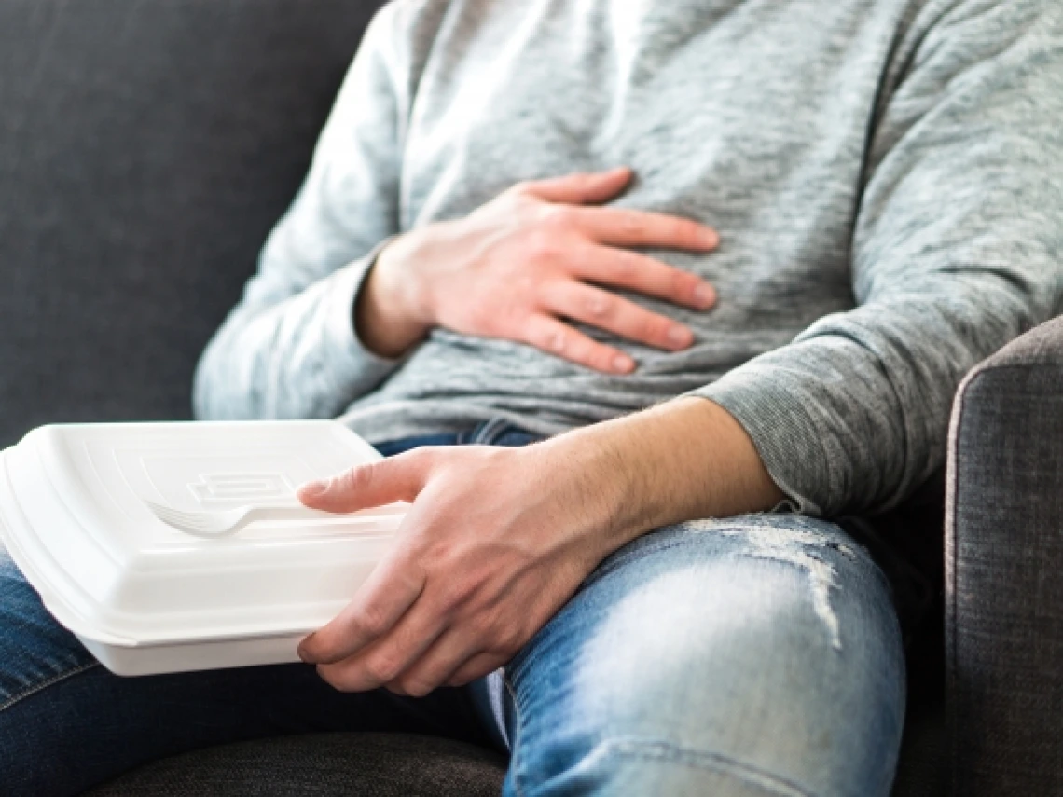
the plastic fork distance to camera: 96.8 centimetres
